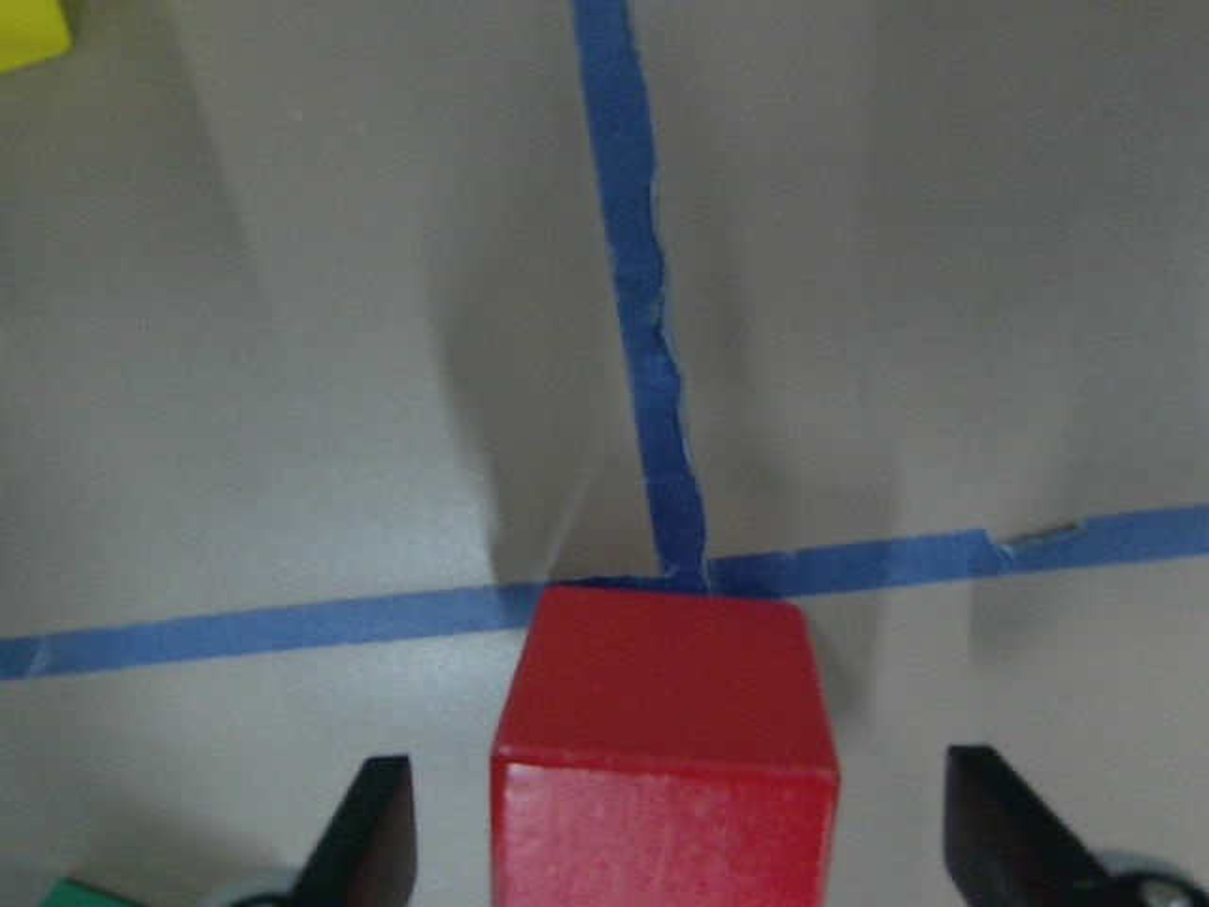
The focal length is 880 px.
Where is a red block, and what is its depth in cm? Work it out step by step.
Position in the image: (665, 773)
Edges: (493, 747), (832, 747)
Span in the image = 832 - 493 = 339 px
Actual span ≈ 4.9 cm
Depth = focal length · actual span / span in the image = 880 · 4.9 / 339 = 12.7 cm
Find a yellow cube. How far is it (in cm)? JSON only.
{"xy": [34, 33], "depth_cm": 13.4}
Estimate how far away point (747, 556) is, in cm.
16.3
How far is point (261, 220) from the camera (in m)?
0.150
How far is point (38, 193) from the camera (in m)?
0.152
